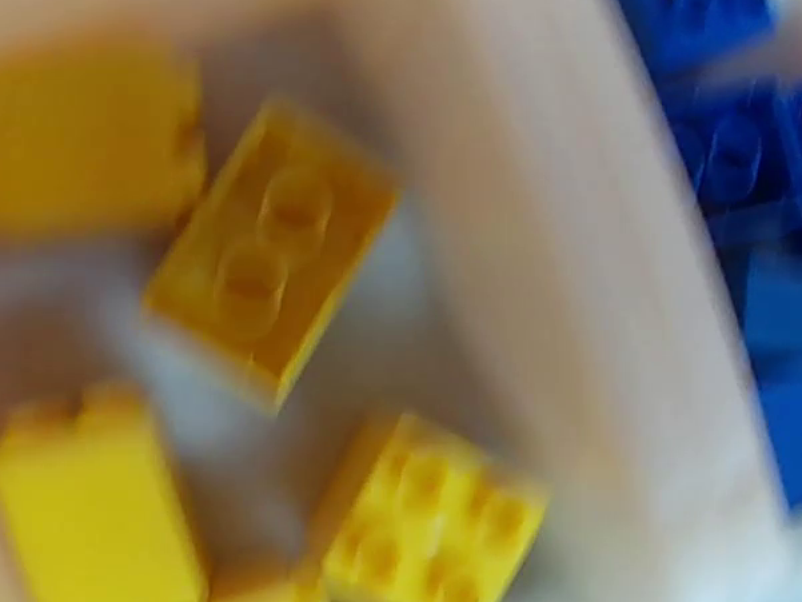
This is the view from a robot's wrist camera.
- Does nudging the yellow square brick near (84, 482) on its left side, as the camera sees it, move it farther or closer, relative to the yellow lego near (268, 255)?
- closer
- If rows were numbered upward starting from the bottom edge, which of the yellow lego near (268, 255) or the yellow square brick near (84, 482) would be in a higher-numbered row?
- the yellow lego
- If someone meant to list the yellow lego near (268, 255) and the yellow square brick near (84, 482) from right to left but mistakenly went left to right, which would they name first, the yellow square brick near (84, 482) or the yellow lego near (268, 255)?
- the yellow square brick
